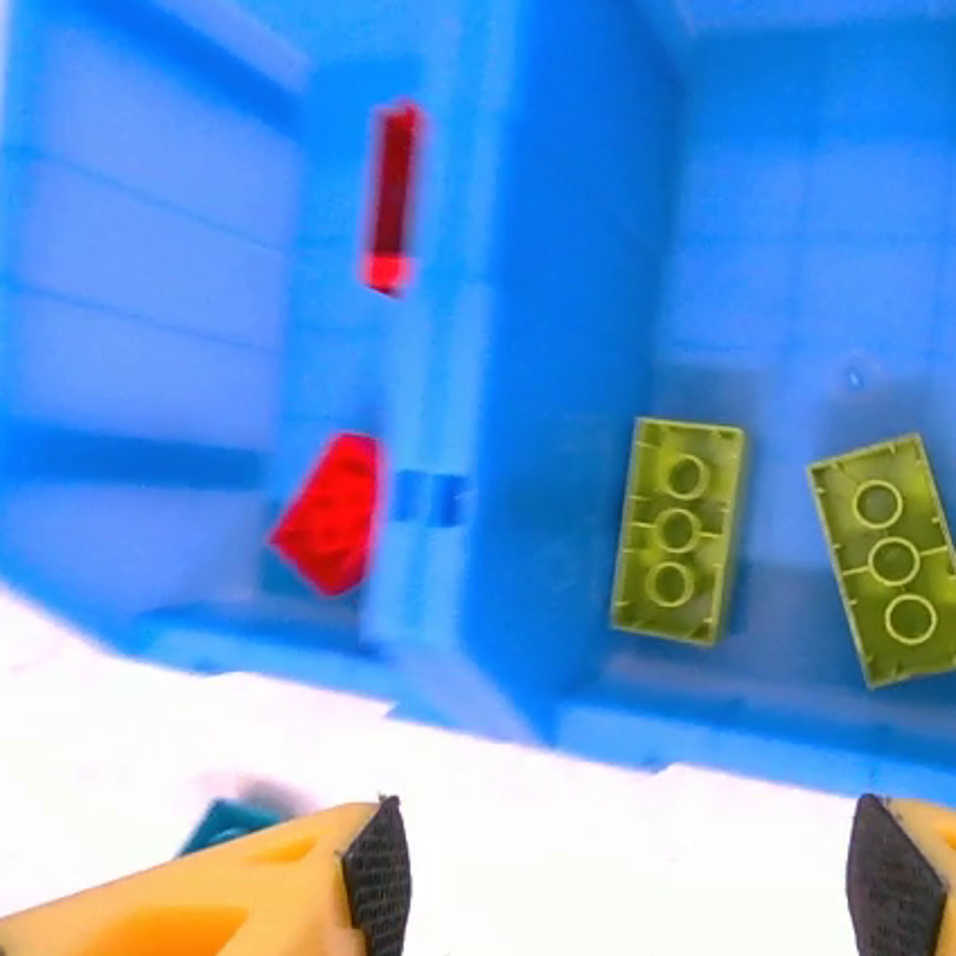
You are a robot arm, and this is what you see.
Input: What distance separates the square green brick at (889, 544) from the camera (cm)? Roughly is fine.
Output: 24 centimeters
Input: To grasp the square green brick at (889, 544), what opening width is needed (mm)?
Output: 32 millimeters
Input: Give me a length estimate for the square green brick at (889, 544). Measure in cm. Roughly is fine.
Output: 6 centimeters
